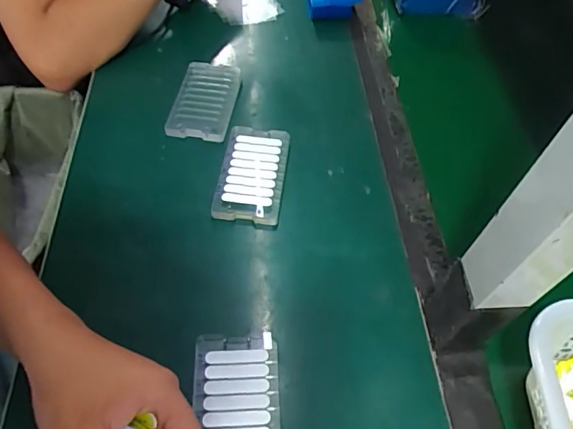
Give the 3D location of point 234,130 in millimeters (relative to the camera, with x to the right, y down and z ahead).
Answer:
(-59, -95, 529)

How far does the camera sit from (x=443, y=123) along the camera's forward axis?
2.706ft

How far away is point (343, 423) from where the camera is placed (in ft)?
1.189

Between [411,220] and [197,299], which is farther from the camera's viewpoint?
[411,220]

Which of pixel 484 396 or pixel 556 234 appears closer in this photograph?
pixel 556 234

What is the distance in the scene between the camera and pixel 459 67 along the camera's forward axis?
75.0 cm

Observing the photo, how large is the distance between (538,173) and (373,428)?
0.228 m

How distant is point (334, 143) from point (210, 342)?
268mm

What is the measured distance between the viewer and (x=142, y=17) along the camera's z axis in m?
0.619

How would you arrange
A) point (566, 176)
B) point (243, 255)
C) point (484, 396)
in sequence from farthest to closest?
point (243, 255), point (484, 396), point (566, 176)

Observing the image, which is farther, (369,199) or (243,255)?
(369,199)

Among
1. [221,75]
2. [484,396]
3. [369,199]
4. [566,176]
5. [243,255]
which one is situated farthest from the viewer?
[221,75]

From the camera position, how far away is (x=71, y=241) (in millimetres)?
442

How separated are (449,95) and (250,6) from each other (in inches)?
14.28

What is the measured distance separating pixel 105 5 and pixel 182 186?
0.908 ft

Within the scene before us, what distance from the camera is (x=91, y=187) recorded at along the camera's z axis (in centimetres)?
48.8

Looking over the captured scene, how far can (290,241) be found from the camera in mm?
459

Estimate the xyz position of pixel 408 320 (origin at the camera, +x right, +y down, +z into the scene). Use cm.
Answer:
(10.8, 9.4, 41.4)

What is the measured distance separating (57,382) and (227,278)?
0.589 ft

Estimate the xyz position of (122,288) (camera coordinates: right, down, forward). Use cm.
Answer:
(-15.0, 6.7, 42.5)

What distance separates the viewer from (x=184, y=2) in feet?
2.174

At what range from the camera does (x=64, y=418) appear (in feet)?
0.898

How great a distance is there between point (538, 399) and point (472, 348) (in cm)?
6.2
